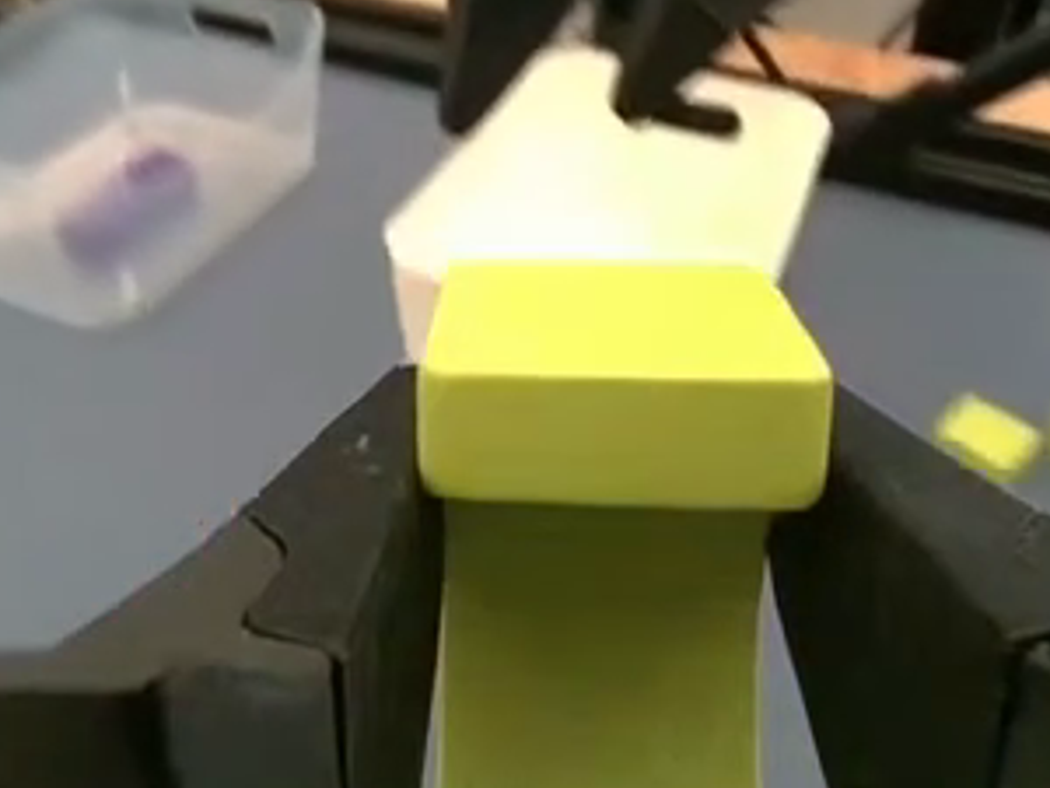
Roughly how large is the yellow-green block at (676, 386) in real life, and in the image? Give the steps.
True span ≈ 3.1 cm
Endpoints: (422, 377), (831, 392)
Span in the image = √((831 − 422)² + (392 − 377)²) = 409 px
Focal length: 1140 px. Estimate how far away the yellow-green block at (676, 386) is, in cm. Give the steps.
Distance from the camera = focal length × true span / span in the image = 1140 × 3.1 / 409 = 8.6 cm
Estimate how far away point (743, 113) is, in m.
0.522
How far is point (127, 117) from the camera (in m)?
0.635
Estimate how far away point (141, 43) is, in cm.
63.6
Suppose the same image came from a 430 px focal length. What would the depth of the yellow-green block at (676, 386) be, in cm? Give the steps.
Distance from the camera = focal length × true span / span in the image = 430 × 3.1 / 409 = 3.3 cm
